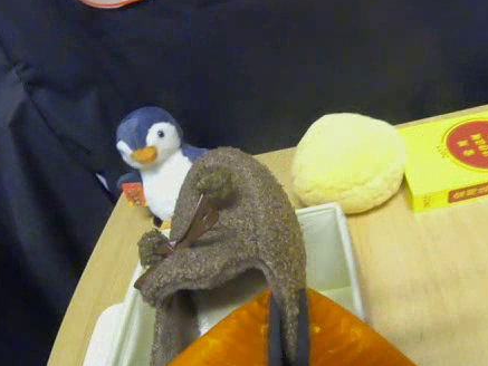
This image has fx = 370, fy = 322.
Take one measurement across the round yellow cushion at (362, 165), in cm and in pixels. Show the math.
Real span ≈ 15.2 cm
Edge pixels: (295, 151), (402, 174)
Span in pixels = √((402 − 295)² + (174 − 151)²) = 109 px
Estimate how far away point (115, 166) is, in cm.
91.4
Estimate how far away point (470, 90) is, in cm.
70.9
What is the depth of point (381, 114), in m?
0.758
